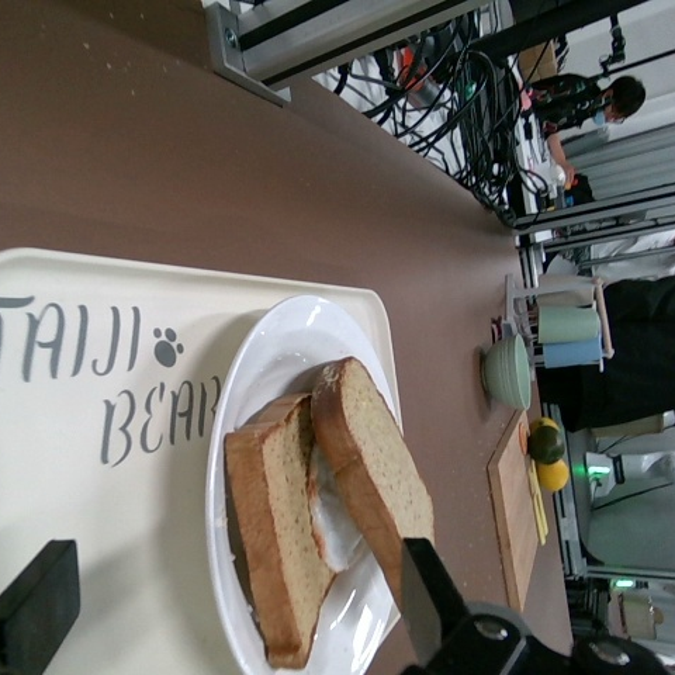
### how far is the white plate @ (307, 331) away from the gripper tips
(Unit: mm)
around 189 mm

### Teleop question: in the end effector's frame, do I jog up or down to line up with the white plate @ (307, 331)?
up

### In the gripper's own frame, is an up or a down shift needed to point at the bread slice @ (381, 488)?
down

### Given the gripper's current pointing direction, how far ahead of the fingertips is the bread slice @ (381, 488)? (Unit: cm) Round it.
around 13 cm

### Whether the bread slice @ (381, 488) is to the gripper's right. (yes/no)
yes

